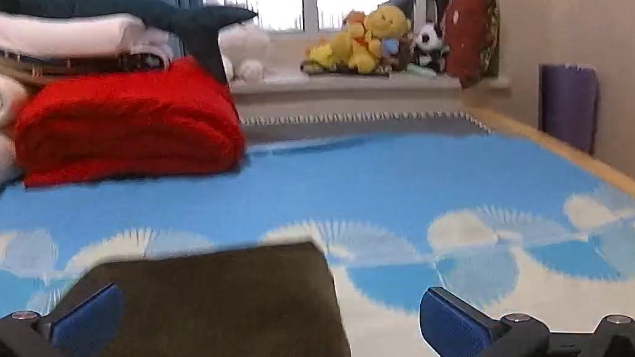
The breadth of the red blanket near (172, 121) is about 10 inches.
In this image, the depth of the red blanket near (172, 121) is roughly 41 inches.
